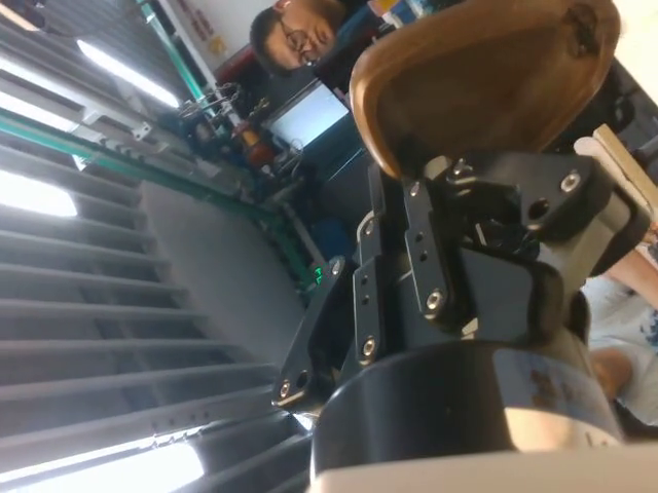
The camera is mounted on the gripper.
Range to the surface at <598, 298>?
1.82 m
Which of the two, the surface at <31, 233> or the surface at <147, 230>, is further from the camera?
the surface at <147, 230>
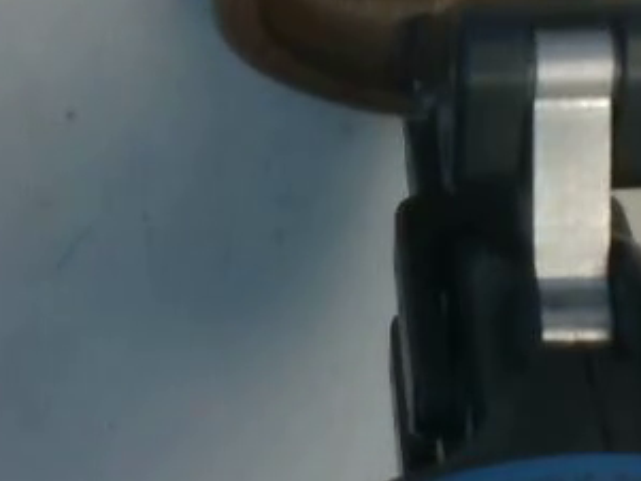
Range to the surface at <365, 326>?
0.33 m
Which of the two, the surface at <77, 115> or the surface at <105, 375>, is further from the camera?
the surface at <105, 375>
